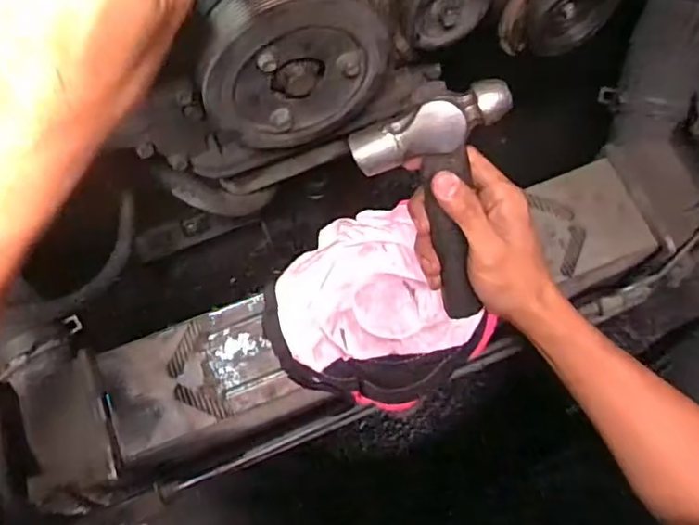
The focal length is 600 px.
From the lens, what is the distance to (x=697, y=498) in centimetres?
44.7

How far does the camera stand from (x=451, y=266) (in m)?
0.450

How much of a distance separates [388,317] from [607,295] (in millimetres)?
209

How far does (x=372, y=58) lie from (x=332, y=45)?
40 mm

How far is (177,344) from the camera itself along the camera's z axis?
19.63 inches

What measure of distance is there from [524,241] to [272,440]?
0.873 ft

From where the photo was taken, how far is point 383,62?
492mm

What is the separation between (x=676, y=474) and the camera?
451mm

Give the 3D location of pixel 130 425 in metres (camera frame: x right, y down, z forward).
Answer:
(-0.175, 0.130, 0.478)

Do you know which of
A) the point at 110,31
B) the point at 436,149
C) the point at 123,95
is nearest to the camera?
the point at 110,31

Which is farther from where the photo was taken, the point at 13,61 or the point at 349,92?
the point at 349,92

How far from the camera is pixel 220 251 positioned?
3.417 ft

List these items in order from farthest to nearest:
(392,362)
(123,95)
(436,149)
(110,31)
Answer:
(392,362) > (436,149) > (123,95) > (110,31)

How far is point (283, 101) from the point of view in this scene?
0.500 metres

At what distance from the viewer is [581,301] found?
1.769 ft

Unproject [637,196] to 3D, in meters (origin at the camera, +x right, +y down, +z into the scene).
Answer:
(0.251, -0.058, 0.524)

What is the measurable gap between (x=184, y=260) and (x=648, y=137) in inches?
28.67

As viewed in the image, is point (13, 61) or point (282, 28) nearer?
point (13, 61)

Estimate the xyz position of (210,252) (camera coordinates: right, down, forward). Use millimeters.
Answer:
(-239, -17, 1035)

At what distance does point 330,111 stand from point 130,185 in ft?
1.387

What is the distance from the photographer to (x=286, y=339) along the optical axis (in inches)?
19.31

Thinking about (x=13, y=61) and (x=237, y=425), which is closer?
(x=13, y=61)
